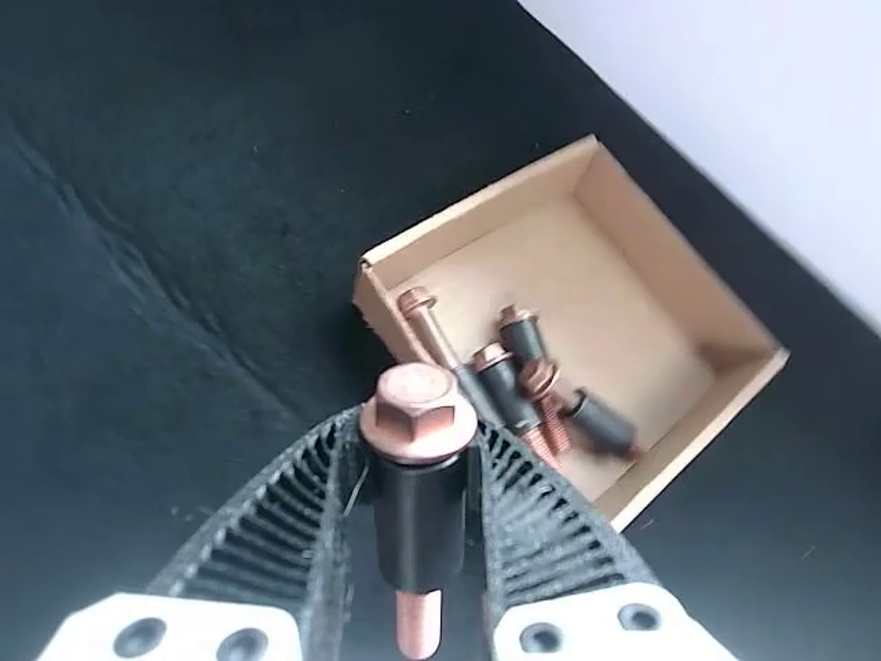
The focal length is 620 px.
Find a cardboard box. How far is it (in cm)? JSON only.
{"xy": [565, 240], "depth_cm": 36.2}
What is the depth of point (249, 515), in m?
0.093
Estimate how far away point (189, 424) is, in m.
0.277
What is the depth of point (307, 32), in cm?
40.1
